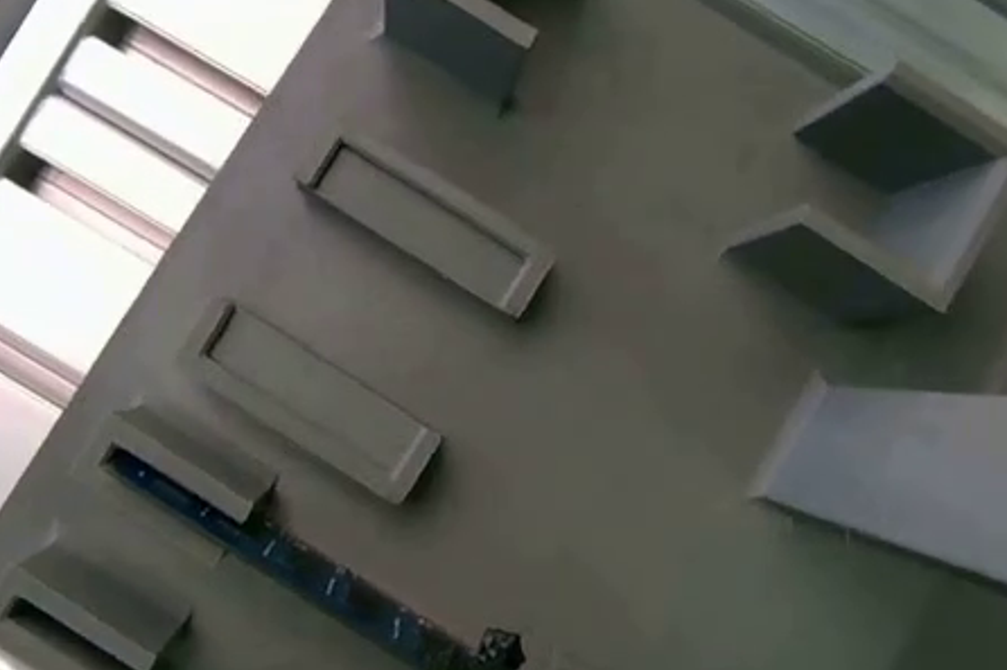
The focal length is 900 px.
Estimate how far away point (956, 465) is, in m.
0.139
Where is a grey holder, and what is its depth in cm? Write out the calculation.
Location: (944, 165)
Endpoints: (820, 308), (947, 92)
Size in the image = sqrt((947 - 820)**2 + (308 - 92)**2) = 251 px
Actual size ~ 5.1 cm
Depth = focal length * actual size / size in the image = 900 * 5.1 / 251 = 18.3 cm
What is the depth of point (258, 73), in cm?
21.1
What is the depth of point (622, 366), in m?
0.204
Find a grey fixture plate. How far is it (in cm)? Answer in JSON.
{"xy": [583, 519], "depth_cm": 20.3}
